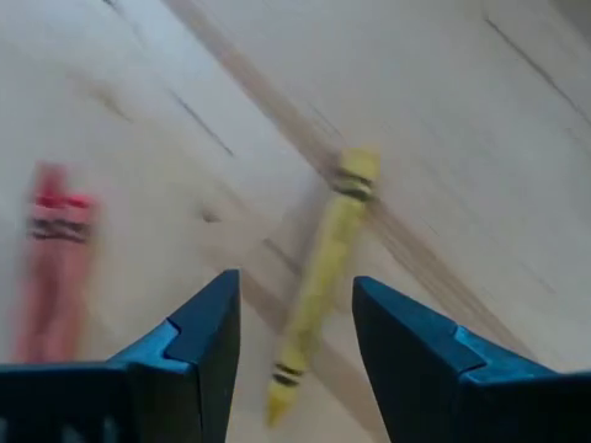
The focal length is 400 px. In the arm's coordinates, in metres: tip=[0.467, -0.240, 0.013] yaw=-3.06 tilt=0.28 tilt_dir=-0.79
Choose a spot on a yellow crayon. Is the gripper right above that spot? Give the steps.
Yellow crayon: pixel (318, 286)
Spot straight below the gripper: (312, 276)
Offset right in the image ~ 0.002 m
Offset up in the image ~ -0.003 m
Image right, in the arm's axes = (cos(yaw), sin(yaw)) = (cos(-3.06), sin(-3.06)) = (-0.997, -0.082)
Image up, in the arm's axes = (-sin(yaw), cos(yaw)) = (0.082, -0.997)
Move = offset right * image right + offset up * image up = 0.002 * (-0.997, -0.082) + (-0.003) * (0.082, -0.997) = (-0.002, 0.003) m
Target = tip + move = (0.467, -0.240) + (-0.002, 0.003) = (0.465, -0.237) m
Distance to move = sqrt((-0.002)**2 + 0.003**2) = 0.004 m
Lined up (within 0.02 m)? 0.004 < 0.02, so yes
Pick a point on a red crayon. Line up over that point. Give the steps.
Red crayon: pixel (48, 267)
Spot straight below the gripper: (312, 276)
Offset right in the image ~ -0.088 m
Offset up in the image ~ -0.002 m
Image right, in the arm's axes = (cos(yaw), sin(yaw)) = (cos(-3.06), sin(-3.06)) = (-0.997, -0.082)
Image up, in the arm's axes = (-sin(yaw), cos(yaw)) = (0.082, -0.997)
Move = offset right * image right + offset up * image up = -0.088 * (-0.997, -0.082) + (-0.002) * (0.082, -0.997) = (0.088, 0.009) m
Target = tip + move = (0.467, -0.240) + (0.088, 0.009) = (0.555, -0.231) m
Distance to move = sqrt(0.088**2 + 0.009**2) = 0.088 m
Already lined up (within 0.02 m)? 0.088 >= 0.02, so no
